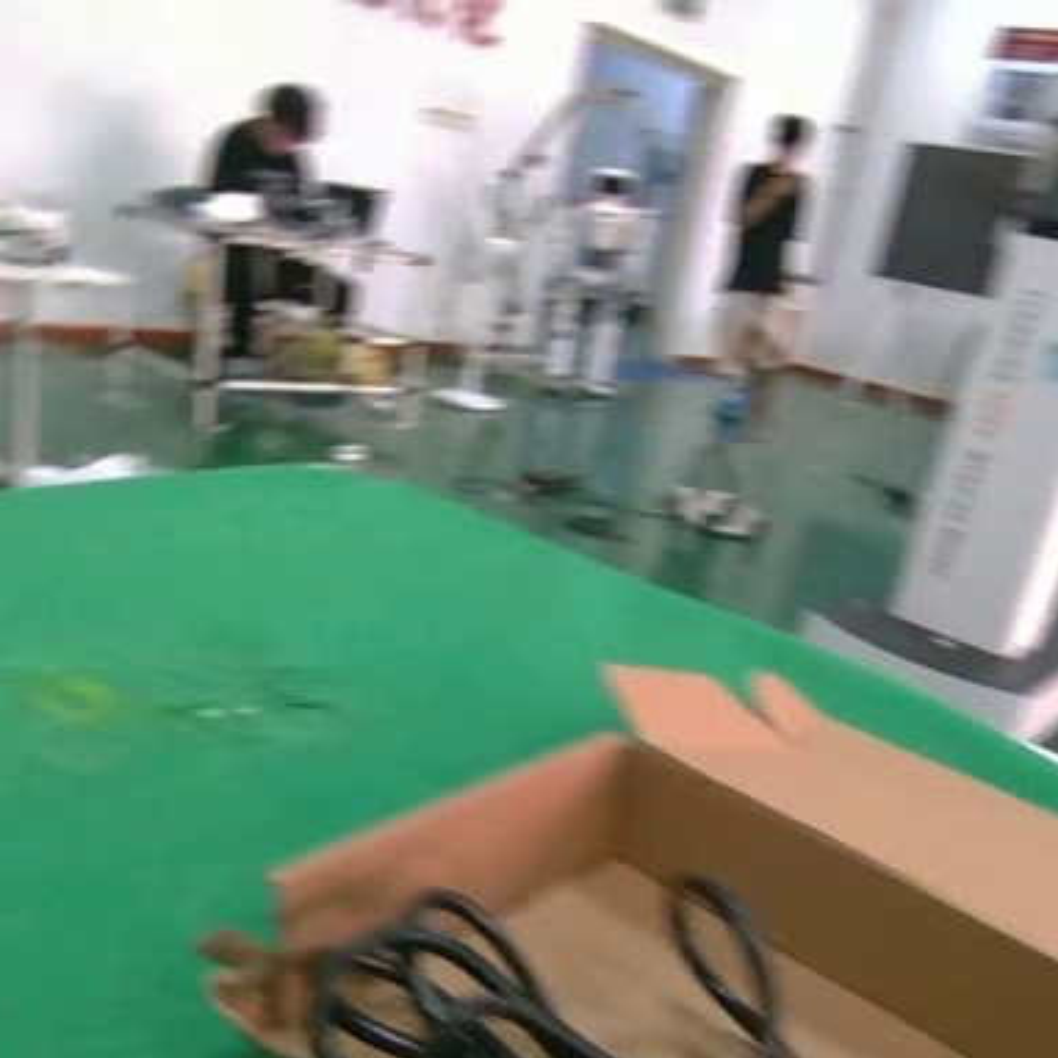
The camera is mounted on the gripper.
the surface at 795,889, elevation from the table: 2.6 centimeters
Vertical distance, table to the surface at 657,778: 4.2 centimeters
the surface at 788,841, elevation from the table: 4.3 centimeters
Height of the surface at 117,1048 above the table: 0.0 centimeters
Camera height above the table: 23.6 centimeters
